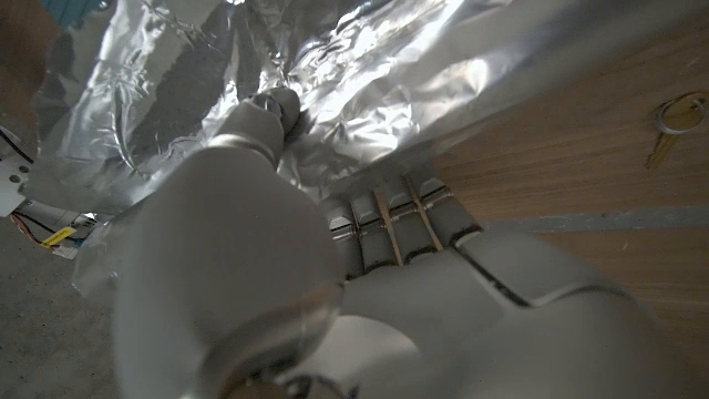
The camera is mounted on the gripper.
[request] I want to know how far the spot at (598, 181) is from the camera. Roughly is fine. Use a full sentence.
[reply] The camera sees the spot at (598, 181) at a depth of 18 cm.
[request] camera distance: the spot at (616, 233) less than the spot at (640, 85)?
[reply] no
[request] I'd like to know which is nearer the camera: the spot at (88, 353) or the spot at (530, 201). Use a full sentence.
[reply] Looking at the spot at (88, 353) and the spot at (530, 201), the camera sits closer to the spot at (530, 201).
